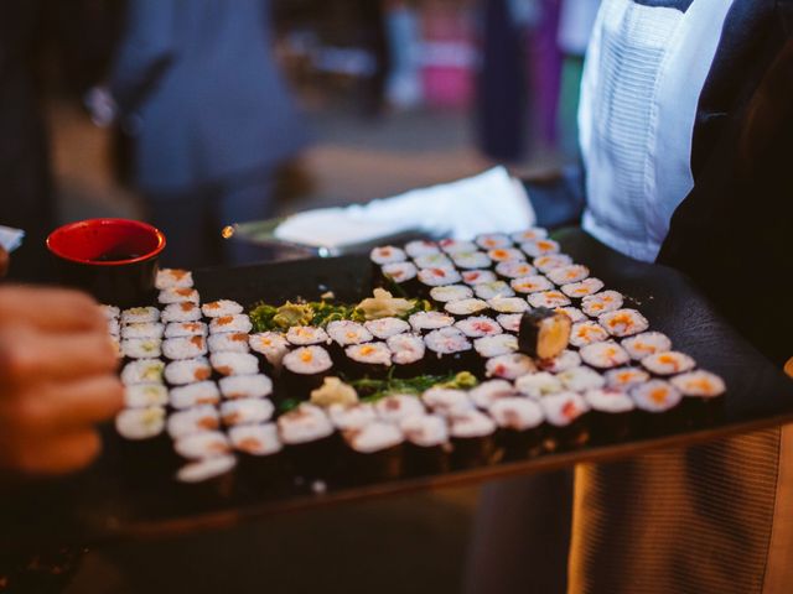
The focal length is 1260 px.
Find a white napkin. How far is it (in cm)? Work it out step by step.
Pixel: (419, 214)
Endpoints: (275, 234), (528, 199)
Size in the image = √((528 - 275)² + (234 - 199)²) = 255 px
Actual size ≈ 18.9 cm
Depth = focal length · actual size / size in the image = 1260 · 18.9 / 255 = 93.4 cm
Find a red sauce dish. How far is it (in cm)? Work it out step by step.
Pixel: (109, 259)
Endpoints: (47, 244), (156, 270)
Size in the image = √((156 - 47)² + (270 - 244)²) = 112 px
Actual size ≈ 6.8 cm
Depth = focal length · actual size / size in the image = 1260 · 6.8 / 112 = 76.5 cm
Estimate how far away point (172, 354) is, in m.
0.730
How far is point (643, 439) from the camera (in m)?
0.665
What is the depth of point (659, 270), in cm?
79.3
